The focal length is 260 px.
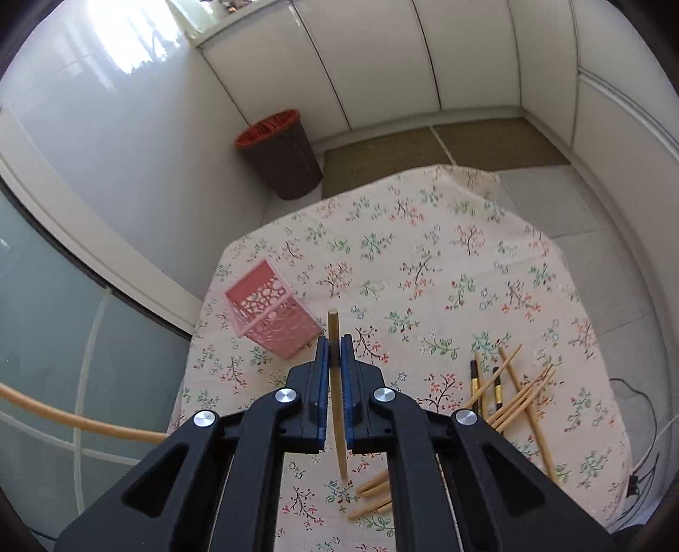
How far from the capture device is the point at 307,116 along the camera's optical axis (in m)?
0.934

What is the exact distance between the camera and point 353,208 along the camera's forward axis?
0.429 meters

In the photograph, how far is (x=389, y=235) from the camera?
1.254ft

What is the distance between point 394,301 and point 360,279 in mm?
62

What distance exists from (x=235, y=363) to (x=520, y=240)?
0.459m

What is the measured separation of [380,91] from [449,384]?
103.7 cm

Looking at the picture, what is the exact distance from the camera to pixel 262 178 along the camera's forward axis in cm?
103.3

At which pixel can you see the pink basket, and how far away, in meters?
[271, 319], 0.276 meters

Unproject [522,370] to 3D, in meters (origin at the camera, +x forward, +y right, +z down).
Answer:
(0.223, 0.208, 0.099)

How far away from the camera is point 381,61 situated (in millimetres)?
708

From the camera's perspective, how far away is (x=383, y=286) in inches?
13.71

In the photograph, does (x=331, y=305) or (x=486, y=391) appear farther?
(x=331, y=305)

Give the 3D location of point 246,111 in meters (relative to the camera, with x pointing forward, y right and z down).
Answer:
(0.892, -0.376, -0.719)

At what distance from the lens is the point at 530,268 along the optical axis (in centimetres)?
27.5

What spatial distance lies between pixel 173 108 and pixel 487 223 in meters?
0.866

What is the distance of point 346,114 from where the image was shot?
92.7cm

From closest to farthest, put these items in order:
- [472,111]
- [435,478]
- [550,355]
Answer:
[435,478] < [550,355] < [472,111]

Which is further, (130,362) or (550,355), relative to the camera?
(130,362)
